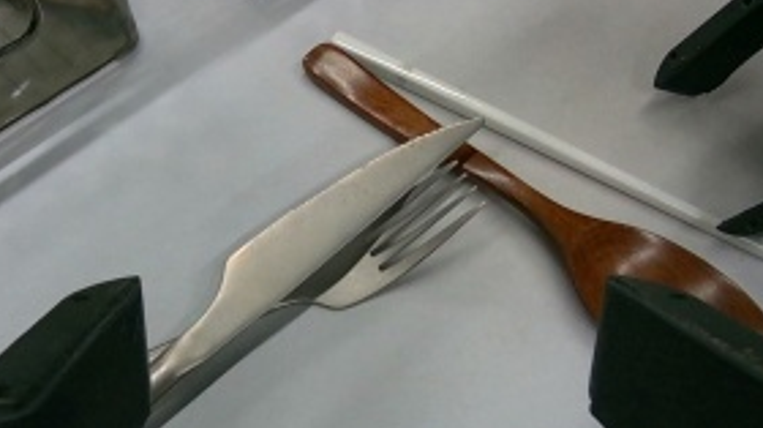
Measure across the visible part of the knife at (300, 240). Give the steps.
Real span ≈ 2.0 cm
Endpoints: (281, 217), (321, 266)
Apparent span = √((321 - 281)² + (266 - 217)²) = 63 px
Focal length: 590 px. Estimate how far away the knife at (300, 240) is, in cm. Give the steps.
Distance from the camera = focal length × real span / apparent span = 590 × 2.0 / 63 = 18.7 cm
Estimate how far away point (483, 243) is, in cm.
20.4
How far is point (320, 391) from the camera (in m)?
0.183
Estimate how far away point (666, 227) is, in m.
0.208
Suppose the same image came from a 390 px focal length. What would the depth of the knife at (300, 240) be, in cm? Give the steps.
Distance from the camera = focal length × real span / apparent span = 390 × 2.0 / 63 = 12.4 cm
